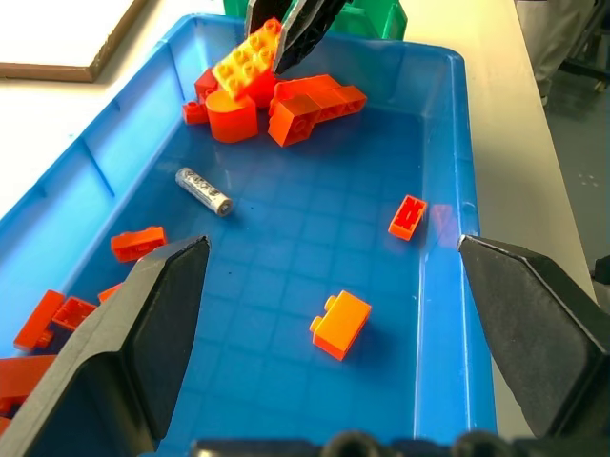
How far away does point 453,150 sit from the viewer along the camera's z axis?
219 millimetres

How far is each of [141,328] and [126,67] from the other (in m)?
0.386

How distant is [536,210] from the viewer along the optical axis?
273mm

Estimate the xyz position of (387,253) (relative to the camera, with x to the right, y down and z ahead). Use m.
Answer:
(0.052, 0.015, 0.238)

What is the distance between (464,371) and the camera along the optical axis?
0.460ft

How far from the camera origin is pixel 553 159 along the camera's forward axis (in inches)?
12.16

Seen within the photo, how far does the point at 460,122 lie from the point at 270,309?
0.534 ft

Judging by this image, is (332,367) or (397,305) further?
(397,305)

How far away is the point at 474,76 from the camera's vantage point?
38.2cm

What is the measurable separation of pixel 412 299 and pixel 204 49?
27.2cm

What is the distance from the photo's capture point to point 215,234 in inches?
9.67

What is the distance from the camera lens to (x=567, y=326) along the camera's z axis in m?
0.064

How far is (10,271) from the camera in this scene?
0.608 feet

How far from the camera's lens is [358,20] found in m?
0.291

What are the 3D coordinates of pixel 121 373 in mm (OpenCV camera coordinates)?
(-30, 23, 60)

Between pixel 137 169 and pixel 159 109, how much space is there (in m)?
0.053

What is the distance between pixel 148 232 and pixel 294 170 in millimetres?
112

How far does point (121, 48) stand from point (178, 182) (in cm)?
23.1

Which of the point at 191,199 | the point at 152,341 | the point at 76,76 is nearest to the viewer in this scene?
the point at 152,341

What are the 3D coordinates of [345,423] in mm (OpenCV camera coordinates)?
(19, 93, 180)

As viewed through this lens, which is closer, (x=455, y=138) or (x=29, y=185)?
(x=29, y=185)

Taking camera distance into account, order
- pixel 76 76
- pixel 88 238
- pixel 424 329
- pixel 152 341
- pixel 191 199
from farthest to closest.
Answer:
pixel 76 76, pixel 191 199, pixel 88 238, pixel 424 329, pixel 152 341

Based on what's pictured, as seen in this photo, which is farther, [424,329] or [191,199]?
[191,199]
